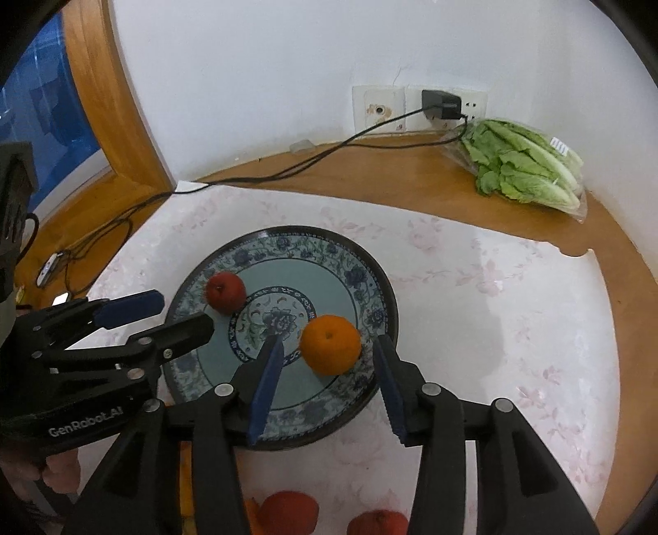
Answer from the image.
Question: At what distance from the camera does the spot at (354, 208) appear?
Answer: 25.9 centimetres

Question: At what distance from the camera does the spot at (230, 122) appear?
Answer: 32.0 centimetres

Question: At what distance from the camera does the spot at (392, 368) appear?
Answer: 9.1 centimetres

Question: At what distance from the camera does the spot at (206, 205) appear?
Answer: 30.4 centimetres

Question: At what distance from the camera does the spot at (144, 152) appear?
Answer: 29.5 centimetres

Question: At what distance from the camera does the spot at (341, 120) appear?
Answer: 35.2 centimetres

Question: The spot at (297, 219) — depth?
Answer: 26.0 centimetres

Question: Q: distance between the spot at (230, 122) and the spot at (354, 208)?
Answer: 25.2 centimetres

